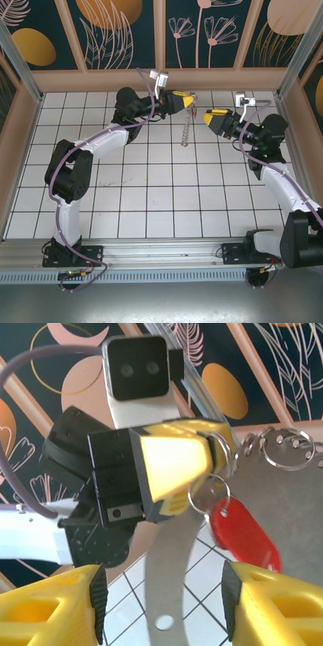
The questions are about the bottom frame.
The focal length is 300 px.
(1) How far away along the pointing direction is the red-headed key at [242, 532] from the gripper fingertips (millimetres)?
Solution: ~37 millimetres
(2) How much left-right adjustment before the fingers are lined up with the red-headed key at [242, 532] (millimetres)?
Solution: Right: 35 millimetres
